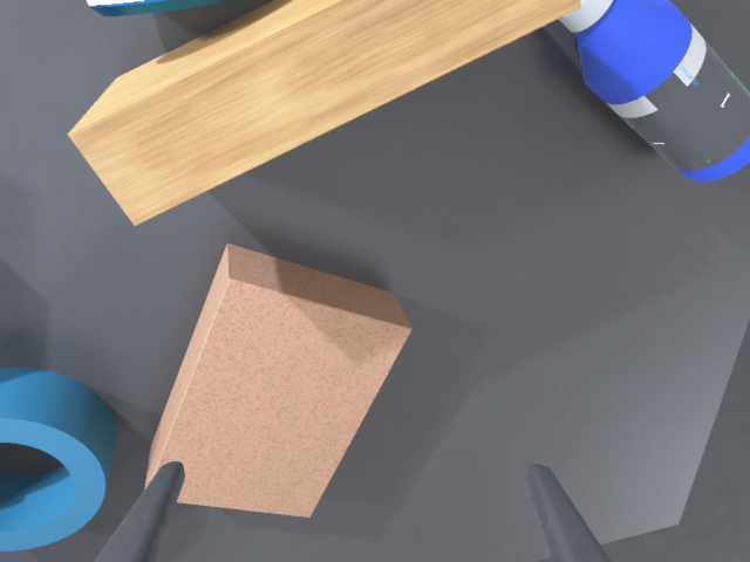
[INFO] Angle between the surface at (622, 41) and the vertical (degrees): 57
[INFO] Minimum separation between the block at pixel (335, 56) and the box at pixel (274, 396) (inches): 2.8
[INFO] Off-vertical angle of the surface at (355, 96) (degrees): 90
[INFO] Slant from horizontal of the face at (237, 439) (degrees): 0
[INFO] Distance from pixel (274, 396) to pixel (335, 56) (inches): 8.9
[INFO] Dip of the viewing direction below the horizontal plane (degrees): 58
